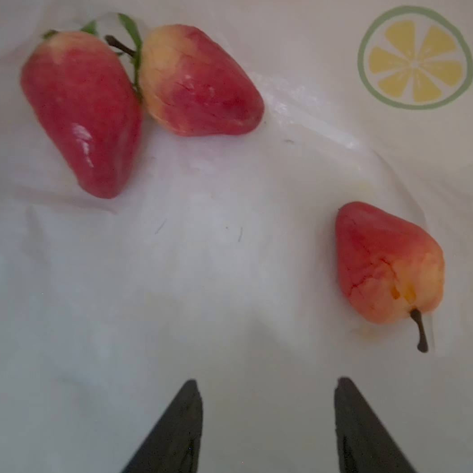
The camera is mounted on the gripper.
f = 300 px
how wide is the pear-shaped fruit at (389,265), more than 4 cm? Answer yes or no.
yes

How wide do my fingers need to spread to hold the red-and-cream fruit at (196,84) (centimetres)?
6.2 cm

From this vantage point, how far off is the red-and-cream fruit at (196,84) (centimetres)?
15.6 cm

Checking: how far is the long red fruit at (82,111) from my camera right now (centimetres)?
13.5 cm

